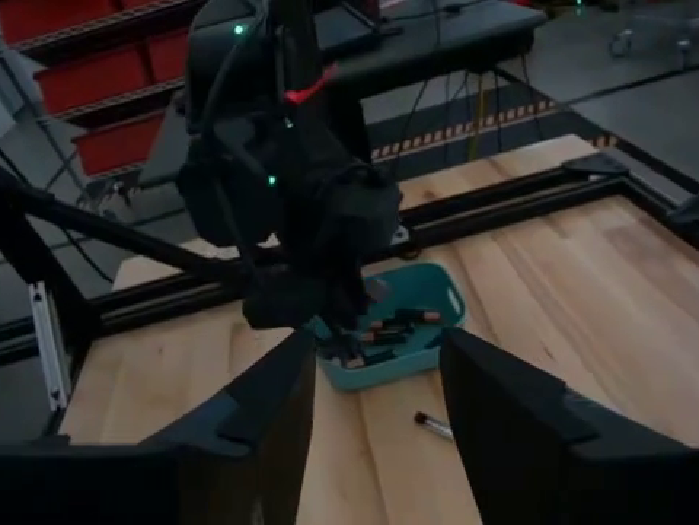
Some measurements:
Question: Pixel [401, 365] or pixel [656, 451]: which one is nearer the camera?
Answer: Pixel [656, 451]

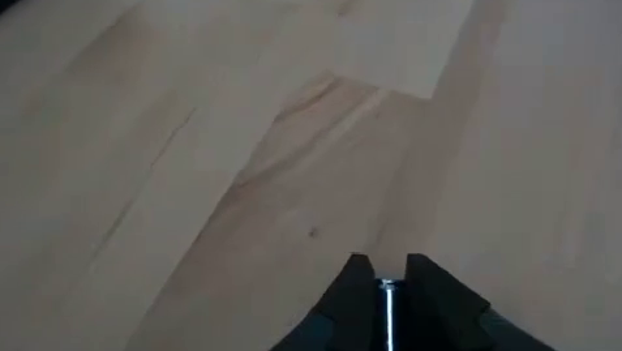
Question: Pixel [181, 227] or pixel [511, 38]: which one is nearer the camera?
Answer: Pixel [181, 227]

